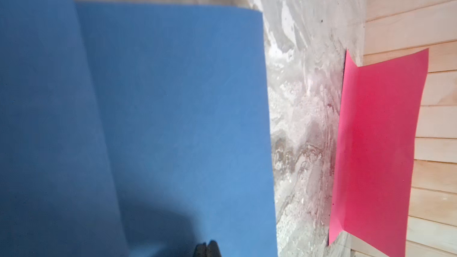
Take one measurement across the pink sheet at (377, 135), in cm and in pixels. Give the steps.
Real size ≈ 27.8 cm
Opposite edges: (365, 241), (387, 60)
Size in the image = √((387 - 365)² + (241 - 60)²) = 182 px
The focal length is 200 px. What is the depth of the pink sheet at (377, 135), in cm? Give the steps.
Distance = focal length × real size / size in the image = 200 × 27.8 / 182 = 30.5 cm
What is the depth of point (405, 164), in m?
0.291
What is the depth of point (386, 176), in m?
0.312
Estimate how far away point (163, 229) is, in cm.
8.1
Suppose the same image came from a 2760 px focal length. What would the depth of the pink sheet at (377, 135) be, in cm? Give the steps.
Distance = focal length × real size / size in the image = 2760 × 27.8 / 182 = 421.6 cm
